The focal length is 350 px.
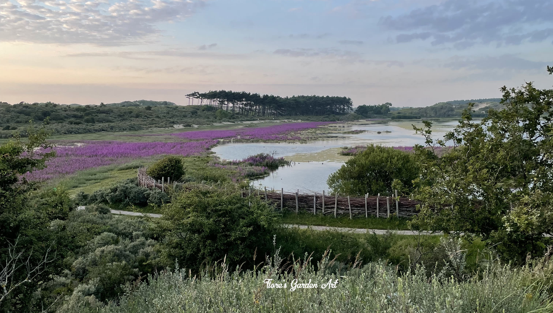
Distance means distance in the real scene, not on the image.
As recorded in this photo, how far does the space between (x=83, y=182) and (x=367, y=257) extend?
19910 millimetres

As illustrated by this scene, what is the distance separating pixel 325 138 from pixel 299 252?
47973mm

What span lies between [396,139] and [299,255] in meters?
50.4

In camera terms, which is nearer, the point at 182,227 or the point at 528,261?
the point at 528,261

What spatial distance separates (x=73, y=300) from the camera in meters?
6.79

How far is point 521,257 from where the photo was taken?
305 inches

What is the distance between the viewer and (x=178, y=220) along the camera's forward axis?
34.3 feet

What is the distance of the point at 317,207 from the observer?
1683 centimetres

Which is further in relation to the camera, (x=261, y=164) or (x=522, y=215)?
(x=261, y=164)

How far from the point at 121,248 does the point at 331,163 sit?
23683 mm

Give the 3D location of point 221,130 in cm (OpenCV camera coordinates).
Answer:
(-1070, -497, 6775)

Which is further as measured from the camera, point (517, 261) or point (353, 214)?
point (353, 214)

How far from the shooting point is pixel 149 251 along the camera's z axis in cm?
1112

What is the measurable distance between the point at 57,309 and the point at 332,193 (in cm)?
1496

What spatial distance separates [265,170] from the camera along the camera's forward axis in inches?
1136

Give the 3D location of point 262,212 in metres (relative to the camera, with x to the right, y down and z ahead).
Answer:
(-0.43, 1.74, 10.88)

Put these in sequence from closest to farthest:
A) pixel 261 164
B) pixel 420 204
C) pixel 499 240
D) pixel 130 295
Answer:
1. pixel 130 295
2. pixel 499 240
3. pixel 420 204
4. pixel 261 164

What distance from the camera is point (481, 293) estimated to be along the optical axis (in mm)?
3855

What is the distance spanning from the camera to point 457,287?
137 inches

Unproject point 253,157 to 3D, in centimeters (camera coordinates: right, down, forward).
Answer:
(-216, 10, 3322)

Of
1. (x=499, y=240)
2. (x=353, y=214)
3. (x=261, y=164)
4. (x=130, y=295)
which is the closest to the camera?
(x=130, y=295)

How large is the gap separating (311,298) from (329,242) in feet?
26.4

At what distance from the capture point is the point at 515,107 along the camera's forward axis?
8.67m
